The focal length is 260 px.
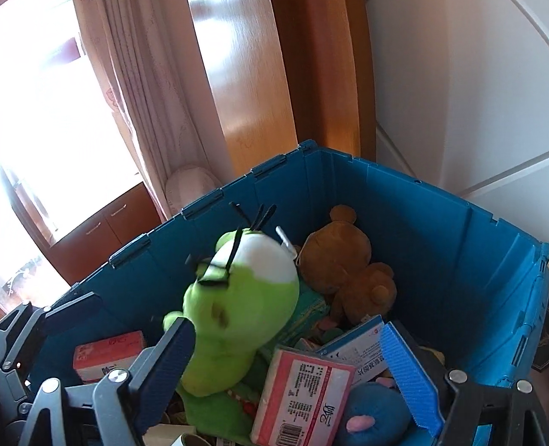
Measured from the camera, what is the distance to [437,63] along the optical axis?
1.095ft

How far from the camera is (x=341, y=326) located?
409 mm

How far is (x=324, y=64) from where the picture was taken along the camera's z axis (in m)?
0.41

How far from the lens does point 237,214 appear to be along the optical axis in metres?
0.38

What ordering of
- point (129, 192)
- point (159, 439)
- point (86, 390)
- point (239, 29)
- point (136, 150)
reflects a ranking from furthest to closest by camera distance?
point (129, 192) → point (136, 150) → point (239, 29) → point (159, 439) → point (86, 390)

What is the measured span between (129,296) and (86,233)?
1117 millimetres

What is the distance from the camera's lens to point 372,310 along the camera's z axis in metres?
0.35

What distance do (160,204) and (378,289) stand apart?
1025 millimetres

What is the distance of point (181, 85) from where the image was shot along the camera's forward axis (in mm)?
1156

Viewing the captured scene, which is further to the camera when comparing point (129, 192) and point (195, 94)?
point (129, 192)

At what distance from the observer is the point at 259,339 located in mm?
234

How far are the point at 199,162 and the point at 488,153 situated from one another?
1.29m

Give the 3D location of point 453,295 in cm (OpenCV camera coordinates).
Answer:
(27.4, 10.5, 32.4)

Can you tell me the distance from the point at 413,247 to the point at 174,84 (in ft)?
4.16

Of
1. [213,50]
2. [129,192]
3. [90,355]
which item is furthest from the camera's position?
[129,192]

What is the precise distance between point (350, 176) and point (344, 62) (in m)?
0.20

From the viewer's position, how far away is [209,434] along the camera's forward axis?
222 millimetres

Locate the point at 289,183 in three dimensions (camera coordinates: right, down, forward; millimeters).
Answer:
(24, -65, 424)

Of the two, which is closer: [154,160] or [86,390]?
[86,390]

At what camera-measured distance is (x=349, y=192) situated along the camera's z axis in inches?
16.91

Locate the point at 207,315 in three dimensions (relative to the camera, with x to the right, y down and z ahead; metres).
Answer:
(-0.056, 0.075, 0.203)

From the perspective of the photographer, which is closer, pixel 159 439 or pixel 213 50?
pixel 159 439

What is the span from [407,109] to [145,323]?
0.59 meters
